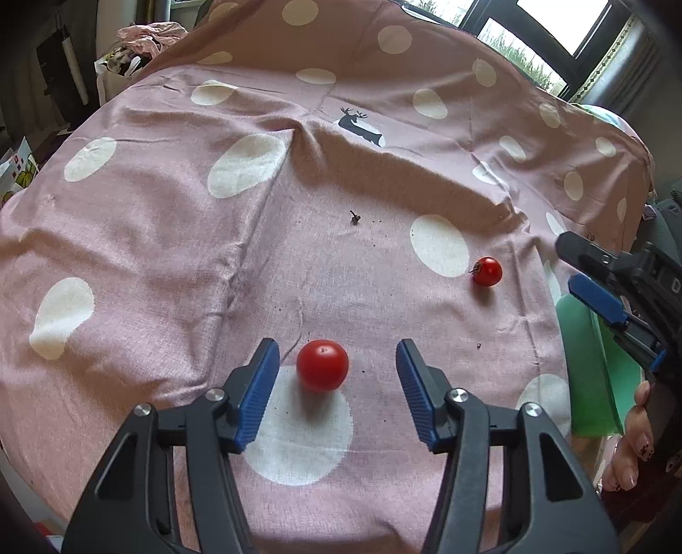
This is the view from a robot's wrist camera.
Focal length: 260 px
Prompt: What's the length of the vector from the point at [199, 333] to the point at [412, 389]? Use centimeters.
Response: 9.4

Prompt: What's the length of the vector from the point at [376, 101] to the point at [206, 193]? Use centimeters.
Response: 29.9

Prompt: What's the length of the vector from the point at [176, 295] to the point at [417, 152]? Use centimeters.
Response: 29.8

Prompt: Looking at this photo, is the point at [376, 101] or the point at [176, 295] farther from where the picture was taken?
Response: point at [376, 101]

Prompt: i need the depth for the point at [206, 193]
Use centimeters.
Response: 16.5

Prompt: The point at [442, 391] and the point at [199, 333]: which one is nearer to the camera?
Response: point at [442, 391]

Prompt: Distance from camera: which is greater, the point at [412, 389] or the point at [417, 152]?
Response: point at [417, 152]

